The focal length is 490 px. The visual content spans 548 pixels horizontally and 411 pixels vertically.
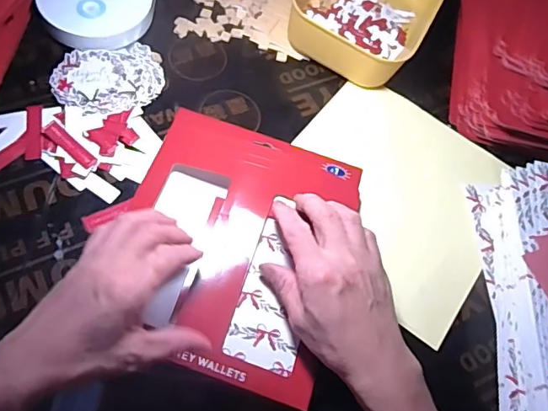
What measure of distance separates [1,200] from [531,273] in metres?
0.45

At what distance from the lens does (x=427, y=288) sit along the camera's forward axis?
45.0cm

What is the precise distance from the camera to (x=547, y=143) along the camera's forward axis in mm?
490

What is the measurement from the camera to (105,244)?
0.34 m

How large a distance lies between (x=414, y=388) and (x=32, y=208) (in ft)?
1.12

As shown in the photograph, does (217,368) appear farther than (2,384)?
Yes

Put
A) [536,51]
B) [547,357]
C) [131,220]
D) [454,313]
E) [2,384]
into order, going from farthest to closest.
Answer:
[536,51]
[454,313]
[547,357]
[131,220]
[2,384]

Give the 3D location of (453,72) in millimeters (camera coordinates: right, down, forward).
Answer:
(204, -153, 574)

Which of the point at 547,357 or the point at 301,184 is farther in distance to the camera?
the point at 301,184

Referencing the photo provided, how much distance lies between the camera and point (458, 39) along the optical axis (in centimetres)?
58.7

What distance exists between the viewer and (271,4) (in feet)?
1.86

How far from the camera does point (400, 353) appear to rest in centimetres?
35.3

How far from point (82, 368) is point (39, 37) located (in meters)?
0.35

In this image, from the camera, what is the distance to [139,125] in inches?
18.40

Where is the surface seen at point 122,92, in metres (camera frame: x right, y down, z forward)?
(-0.149, -0.111, 0.470)

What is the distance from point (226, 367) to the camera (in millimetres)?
370

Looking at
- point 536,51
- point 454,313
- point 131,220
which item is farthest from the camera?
point 536,51

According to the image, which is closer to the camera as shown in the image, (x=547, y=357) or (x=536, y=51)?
(x=547, y=357)

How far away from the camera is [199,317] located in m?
0.38

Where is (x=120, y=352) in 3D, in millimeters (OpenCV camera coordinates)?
(-99, 94, 304)

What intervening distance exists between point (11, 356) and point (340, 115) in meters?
0.38

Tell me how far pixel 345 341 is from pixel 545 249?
0.666ft

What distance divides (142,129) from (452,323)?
13.18 inches
